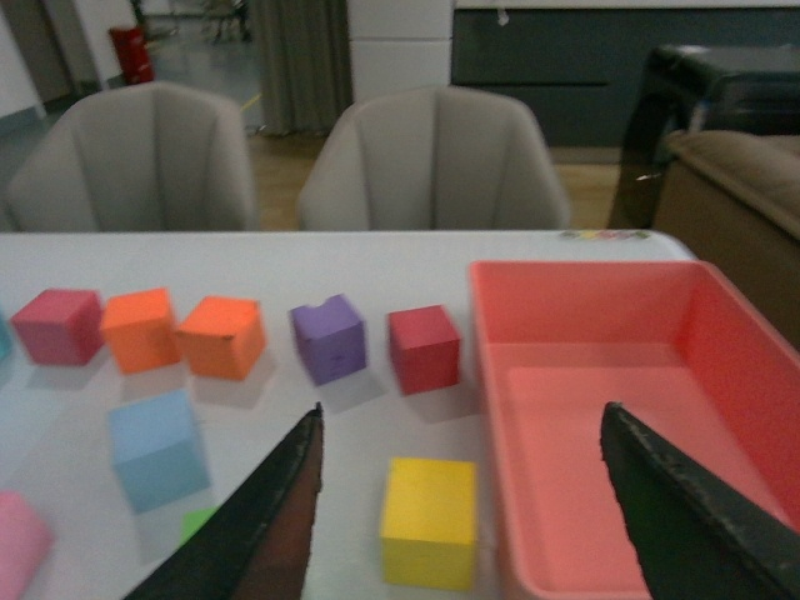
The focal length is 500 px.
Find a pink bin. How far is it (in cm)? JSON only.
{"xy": [663, 338], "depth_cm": 54.3}
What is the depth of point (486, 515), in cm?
38.3
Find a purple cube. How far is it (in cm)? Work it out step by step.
Pixel: (329, 330)
Edge pixels: (321, 306), (343, 377)
Size in the image = √((343 − 321)² + (377 − 306)²) = 74 px
Actual size ≈ 7.6 cm
Distance from the camera = focal length × actual size ÷ size in the image = 500 × 7.6 ÷ 74 = 51.4 cm
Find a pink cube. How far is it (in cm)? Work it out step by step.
Pixel: (56, 325)
Edge pixels: (56, 289), (56, 364)
Size in the image = 364 − 289 = 75 px
Actual size ≈ 8.2 cm
Distance from the camera = focal length × actual size ÷ size in the image = 500 × 8.2 ÷ 75 = 54.7 cm
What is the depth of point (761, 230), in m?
1.183
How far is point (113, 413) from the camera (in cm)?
39.2
